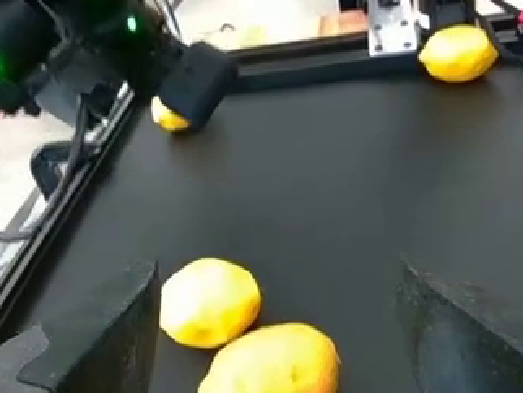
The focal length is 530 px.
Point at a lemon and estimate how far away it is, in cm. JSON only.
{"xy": [460, 54], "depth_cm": 50.6}
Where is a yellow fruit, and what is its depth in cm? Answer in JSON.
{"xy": [268, 387], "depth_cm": 27.0}
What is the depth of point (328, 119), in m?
0.532
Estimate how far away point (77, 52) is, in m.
0.365
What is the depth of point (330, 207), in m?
0.434
